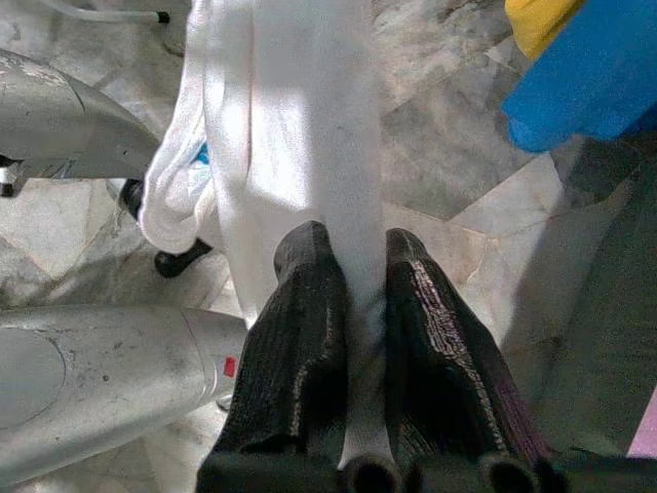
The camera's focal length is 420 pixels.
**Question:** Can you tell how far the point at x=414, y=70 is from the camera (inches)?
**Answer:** 38.6 in

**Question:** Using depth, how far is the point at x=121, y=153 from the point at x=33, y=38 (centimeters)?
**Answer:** 83.9 cm

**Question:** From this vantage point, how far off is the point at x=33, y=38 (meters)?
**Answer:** 0.977 m

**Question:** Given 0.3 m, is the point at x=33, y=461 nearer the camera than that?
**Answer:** yes

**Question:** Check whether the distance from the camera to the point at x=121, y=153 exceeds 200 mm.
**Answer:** yes

